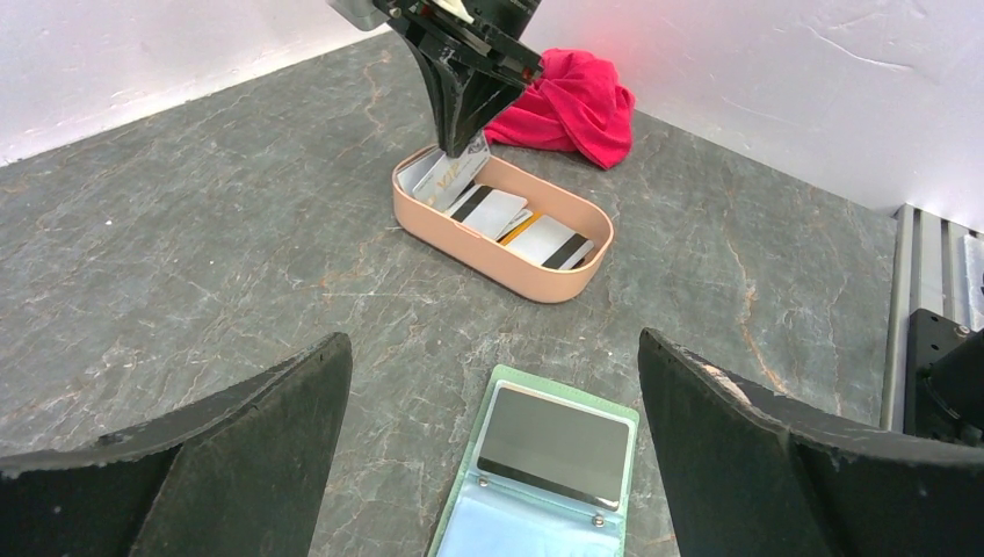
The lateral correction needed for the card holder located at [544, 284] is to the right.
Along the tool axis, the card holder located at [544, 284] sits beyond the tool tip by 16 cm.
